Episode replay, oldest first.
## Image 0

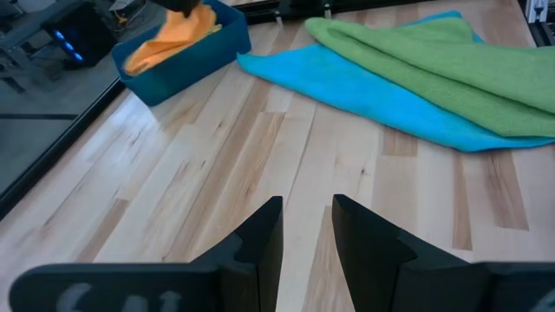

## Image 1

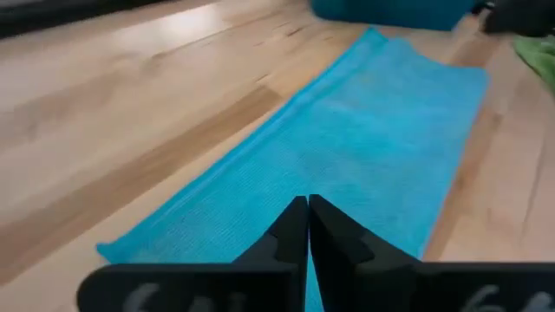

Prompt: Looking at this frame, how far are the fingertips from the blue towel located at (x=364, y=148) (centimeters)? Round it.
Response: 15

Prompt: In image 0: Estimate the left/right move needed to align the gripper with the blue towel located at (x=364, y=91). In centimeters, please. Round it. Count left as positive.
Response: -11

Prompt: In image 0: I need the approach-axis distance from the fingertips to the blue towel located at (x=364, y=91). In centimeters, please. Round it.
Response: 30

